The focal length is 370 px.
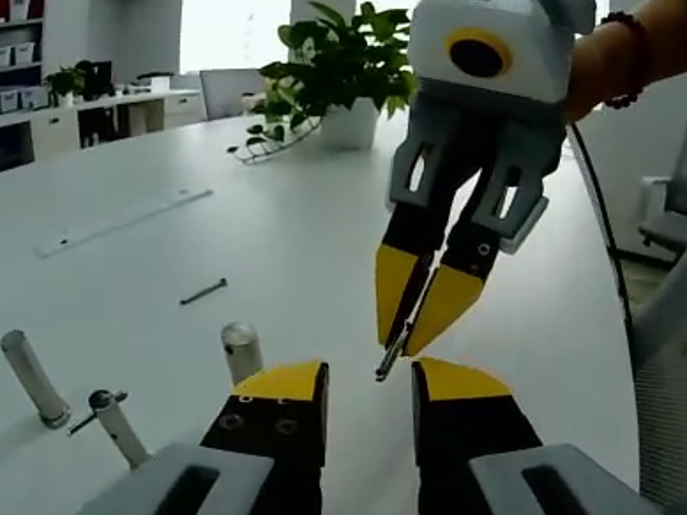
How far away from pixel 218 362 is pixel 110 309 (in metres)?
0.12

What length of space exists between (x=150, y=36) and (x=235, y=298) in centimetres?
517.3

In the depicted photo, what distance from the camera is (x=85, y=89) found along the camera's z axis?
8.644ft

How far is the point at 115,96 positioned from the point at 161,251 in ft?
11.66

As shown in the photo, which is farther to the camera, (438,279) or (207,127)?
(207,127)

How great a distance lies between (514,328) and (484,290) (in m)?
0.06

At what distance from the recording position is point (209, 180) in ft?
2.00

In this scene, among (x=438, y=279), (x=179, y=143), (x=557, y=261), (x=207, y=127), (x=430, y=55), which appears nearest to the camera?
(x=430, y=55)

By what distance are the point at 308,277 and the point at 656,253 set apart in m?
2.52

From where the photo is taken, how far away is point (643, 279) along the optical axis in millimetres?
1697

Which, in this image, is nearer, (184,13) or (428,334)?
(428,334)

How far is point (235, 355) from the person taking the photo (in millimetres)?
185

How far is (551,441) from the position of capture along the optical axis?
0.613 ft

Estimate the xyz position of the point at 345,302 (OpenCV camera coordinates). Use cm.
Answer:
(0.1, 3.9, 32.6)

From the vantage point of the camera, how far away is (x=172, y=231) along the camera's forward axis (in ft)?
1.40

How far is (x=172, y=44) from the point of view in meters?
3.65

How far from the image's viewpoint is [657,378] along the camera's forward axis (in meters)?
0.21

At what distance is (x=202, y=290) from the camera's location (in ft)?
1.07

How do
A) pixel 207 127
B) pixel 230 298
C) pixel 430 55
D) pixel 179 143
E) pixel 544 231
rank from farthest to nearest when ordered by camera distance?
pixel 207 127, pixel 179 143, pixel 544 231, pixel 230 298, pixel 430 55

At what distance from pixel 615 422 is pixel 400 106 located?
81.9 cm

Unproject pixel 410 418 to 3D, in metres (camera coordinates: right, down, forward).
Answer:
(0.040, 0.102, 0.216)

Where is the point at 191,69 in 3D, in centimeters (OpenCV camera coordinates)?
(-176.9, -206.4, 361.1)
